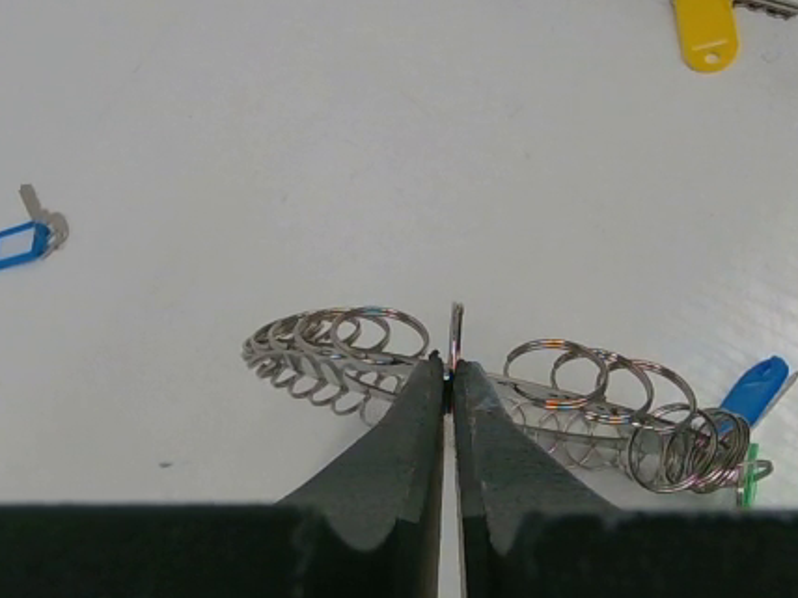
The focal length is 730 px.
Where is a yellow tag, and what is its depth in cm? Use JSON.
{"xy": [707, 32], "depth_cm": 30.3}
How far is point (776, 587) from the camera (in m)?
0.032
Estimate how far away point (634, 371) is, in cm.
27.7
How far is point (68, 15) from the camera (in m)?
0.447
